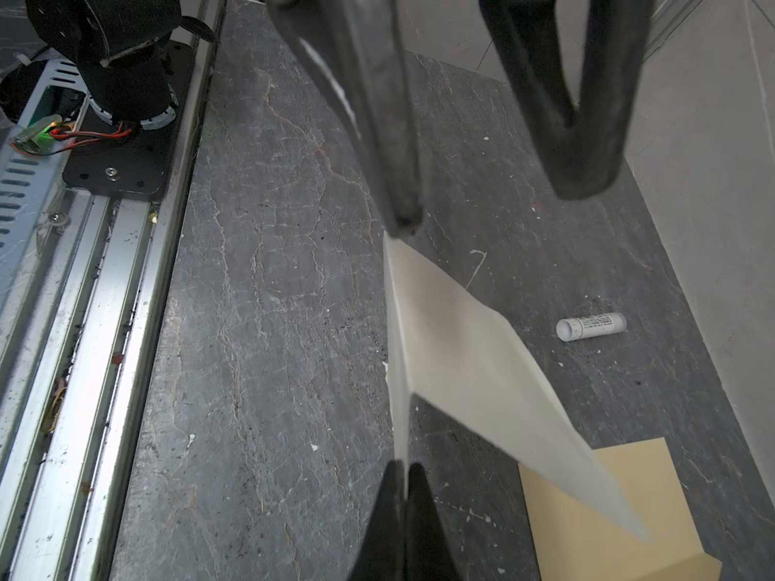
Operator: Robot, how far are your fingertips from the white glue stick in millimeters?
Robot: Approximately 385 mm.
